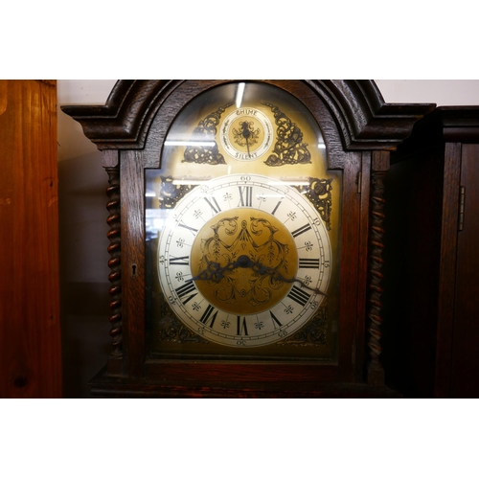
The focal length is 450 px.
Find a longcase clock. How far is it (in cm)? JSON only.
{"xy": [244, 236], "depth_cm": 65.0}
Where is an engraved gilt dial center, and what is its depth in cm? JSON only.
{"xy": [243, 261], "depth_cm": 64.9}
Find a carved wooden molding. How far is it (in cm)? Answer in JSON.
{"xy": [337, 94], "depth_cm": 61.3}
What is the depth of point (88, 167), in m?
0.88
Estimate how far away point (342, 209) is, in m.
0.63
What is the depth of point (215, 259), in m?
0.65
